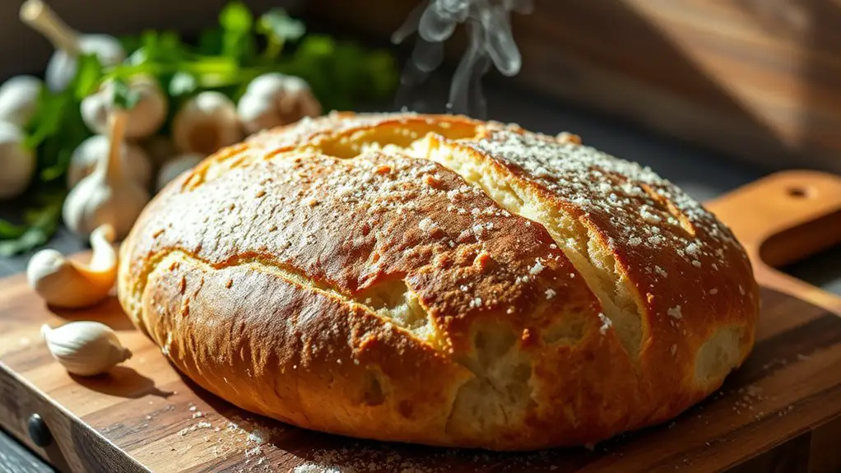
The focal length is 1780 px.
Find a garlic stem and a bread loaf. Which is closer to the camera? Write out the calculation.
Garlic stem: at (115, 146), depth ≈ 86.9 cm
Bread loaf: at (442, 285), depth ≈ 65.0 cm
Depths: 65.0 < 86.9
Answer: bread loaf
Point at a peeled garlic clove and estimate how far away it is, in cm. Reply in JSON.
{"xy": [74, 274], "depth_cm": 75.4}
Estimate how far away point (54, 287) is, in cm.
75.5
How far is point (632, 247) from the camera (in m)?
0.670
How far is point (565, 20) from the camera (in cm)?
109.3
